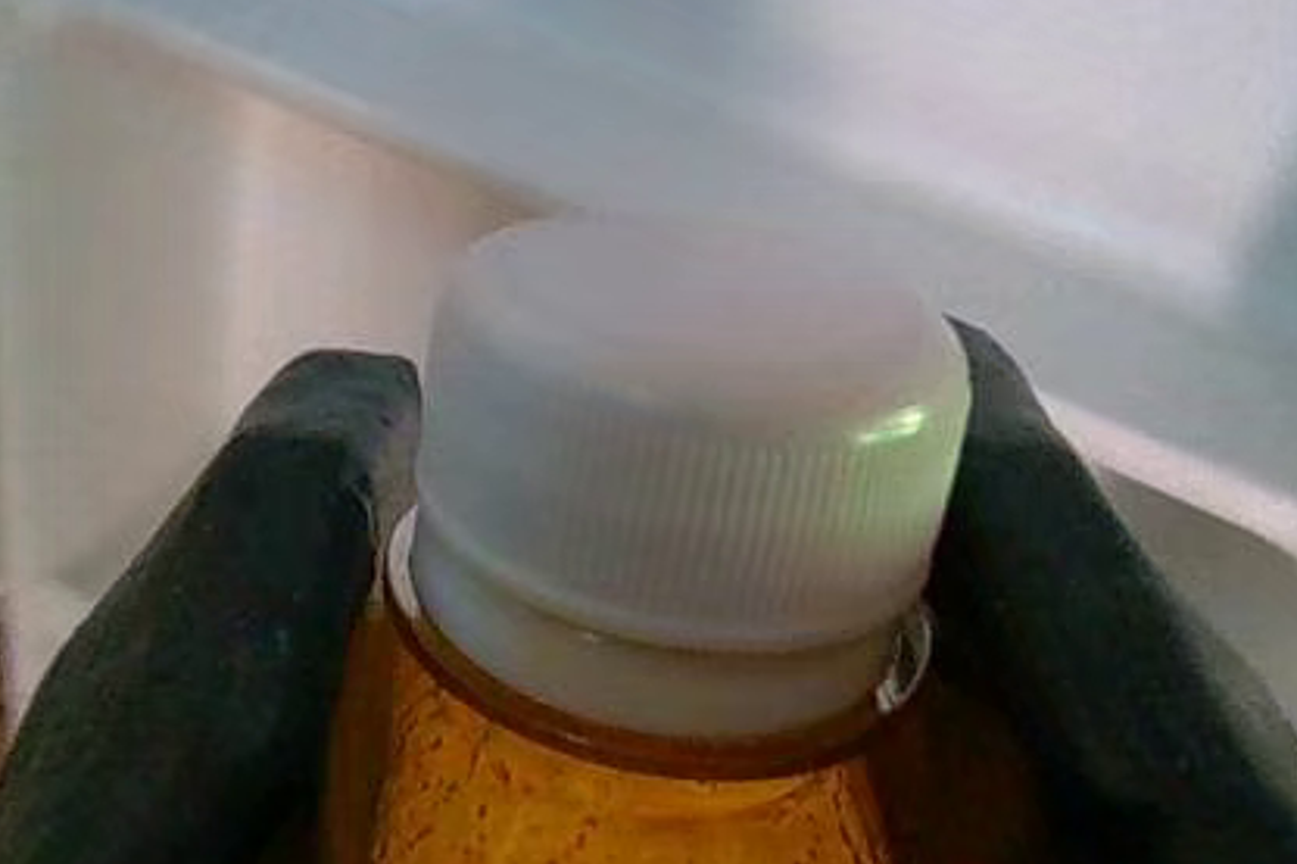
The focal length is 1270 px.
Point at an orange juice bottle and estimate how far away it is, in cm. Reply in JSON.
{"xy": [693, 438], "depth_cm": 6.0}
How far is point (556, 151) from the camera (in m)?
0.271
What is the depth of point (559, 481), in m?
0.062
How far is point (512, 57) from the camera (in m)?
0.303
